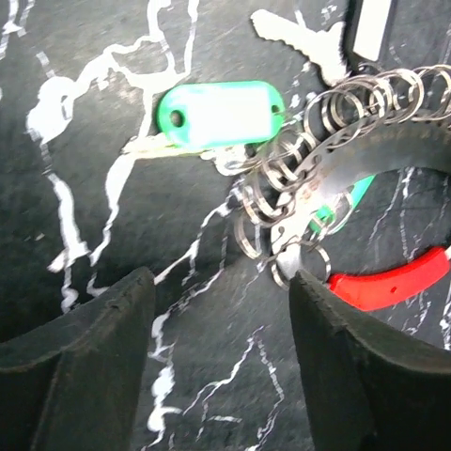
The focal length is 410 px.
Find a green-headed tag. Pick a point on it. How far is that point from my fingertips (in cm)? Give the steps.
Where the fingertips would meet: at (219, 277), depth ~ 14.9 cm
Green-headed tag: at (214, 115), depth ~ 13.9 cm
Ahead = object depth - fingertip depth = 13.9 - 14.9 = -1.0 cm
Right of the fingertips ~ -0.1 cm
Down from the fingertips ~ -5.7 cm
Distance = sqrt(ahead**2 + right**2 + down**2) = sqrt((-1.0)**2 + (-0.1)**2 + (-5.7)**2) = 5.8 cm
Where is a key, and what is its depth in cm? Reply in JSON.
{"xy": [317, 44], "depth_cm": 15.8}
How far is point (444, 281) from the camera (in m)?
0.223
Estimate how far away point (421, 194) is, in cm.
20.0
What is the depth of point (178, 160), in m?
0.146
